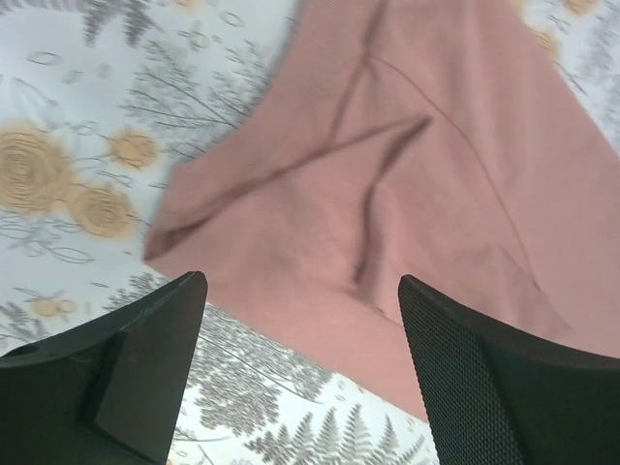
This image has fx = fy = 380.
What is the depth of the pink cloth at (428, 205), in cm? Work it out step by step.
True size ≈ 24.3 cm
Endpoints: (339, 371), (524, 27)
Size in pixels = √((524 - 339)² + (371 - 27)²) = 391 px
Distance = focal length · true size / size in pixels = 380 · 24.3 / 391 = 23.6 cm
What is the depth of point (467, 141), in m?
0.230
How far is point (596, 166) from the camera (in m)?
0.253
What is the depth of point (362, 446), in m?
0.299
